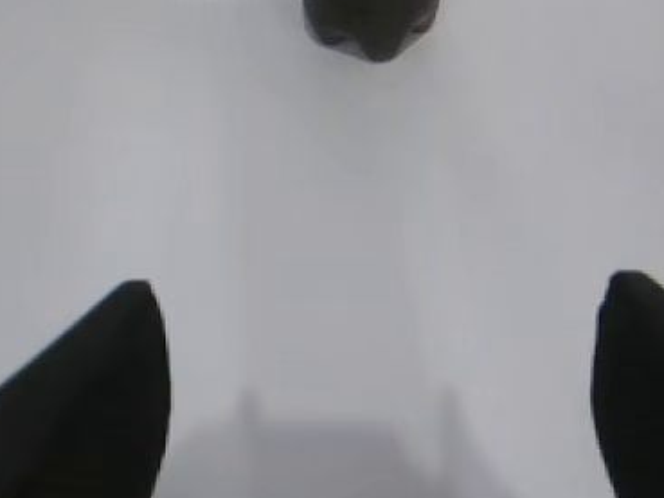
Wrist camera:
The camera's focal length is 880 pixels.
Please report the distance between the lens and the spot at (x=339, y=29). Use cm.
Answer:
35.0
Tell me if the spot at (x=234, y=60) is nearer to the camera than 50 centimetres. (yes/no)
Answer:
Yes.
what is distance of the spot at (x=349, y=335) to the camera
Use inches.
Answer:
11.8
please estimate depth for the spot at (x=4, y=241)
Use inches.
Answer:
12.8
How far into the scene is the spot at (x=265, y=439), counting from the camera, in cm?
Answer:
28.3
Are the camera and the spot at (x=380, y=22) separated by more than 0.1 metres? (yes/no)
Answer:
Yes.
